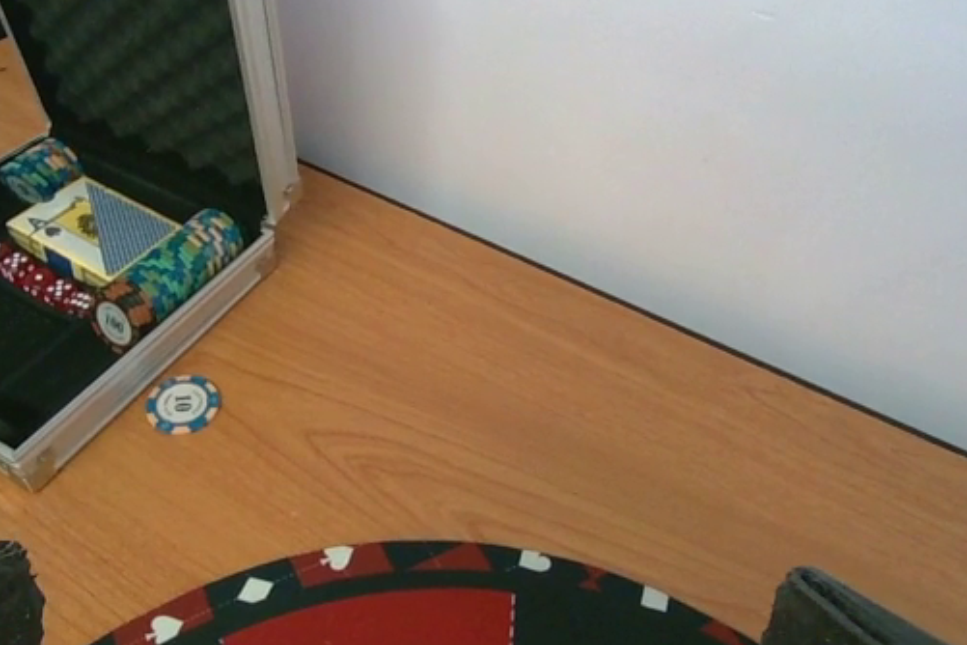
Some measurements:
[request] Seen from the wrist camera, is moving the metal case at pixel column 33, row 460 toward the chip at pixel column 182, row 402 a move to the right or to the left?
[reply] Right
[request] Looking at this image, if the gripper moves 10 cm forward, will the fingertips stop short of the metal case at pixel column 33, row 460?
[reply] Yep
